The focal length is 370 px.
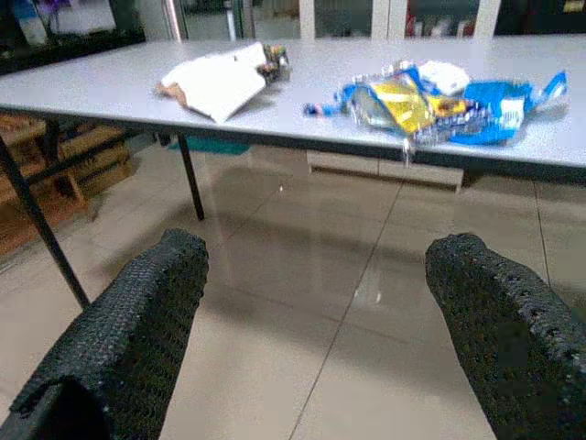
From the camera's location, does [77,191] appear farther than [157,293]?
Yes

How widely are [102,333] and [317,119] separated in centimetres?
43.7

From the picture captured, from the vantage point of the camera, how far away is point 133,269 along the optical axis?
7.4cm

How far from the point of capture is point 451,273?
3.56 inches

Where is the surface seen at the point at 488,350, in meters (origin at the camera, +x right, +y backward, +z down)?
(0.040, -0.076, 0.028)

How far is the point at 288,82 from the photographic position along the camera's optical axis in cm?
63.5

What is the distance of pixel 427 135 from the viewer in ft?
1.223

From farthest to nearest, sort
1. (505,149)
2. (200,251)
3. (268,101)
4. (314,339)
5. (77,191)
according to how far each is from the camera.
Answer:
(77,191) → (314,339) → (268,101) → (505,149) → (200,251)

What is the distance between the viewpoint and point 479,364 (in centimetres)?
8.0

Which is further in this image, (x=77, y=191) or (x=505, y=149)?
(x=77, y=191)

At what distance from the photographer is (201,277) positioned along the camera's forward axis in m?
0.097

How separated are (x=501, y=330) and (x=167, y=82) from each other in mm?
649

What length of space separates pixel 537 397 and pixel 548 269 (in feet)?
4.274

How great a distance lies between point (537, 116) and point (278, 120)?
0.981 ft

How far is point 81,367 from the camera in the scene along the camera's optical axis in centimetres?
5.4

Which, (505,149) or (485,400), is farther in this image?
(505,149)

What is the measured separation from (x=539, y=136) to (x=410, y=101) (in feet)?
0.437

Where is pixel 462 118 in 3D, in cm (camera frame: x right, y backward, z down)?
(17.0, -37.3, -9.7)

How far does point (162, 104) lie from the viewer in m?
0.581

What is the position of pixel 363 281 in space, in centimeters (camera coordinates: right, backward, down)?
(21.5, -114.8, 20.4)

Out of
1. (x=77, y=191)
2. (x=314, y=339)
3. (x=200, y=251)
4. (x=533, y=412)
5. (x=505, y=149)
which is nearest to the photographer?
(x=533, y=412)

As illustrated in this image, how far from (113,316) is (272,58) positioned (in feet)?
2.217

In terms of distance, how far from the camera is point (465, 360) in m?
0.086
